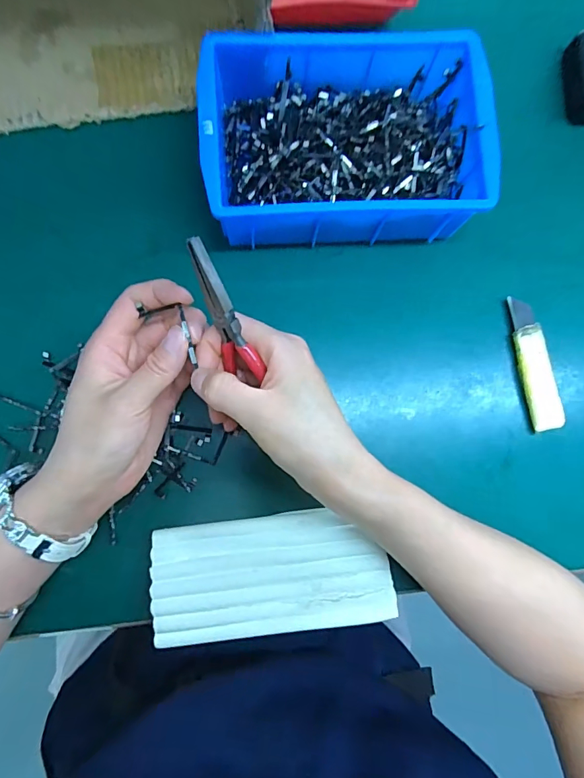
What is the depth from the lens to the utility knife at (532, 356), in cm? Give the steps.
Opposite edges: (517, 299), (550, 431)
Real size parallel to the image plane ≈ 10.6 cm
Apparent size = √((550 − 517)² + (431 − 299)²) = 136 px
Focal length ≈ 450 px
Distance = focal length × real size / apparent size = 450 × 10.6 / 136 = 35.1 cm
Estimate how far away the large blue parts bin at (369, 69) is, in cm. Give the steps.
Opposite edges: (198, 139), (499, 139)
Real size parallel to the image plane ≈ 22.6 cm
Apparent size = 499 − 198 = 301 px
Distance = focal length × real size / apparent size = 450 × 22.6 / 301 = 33.8 cm
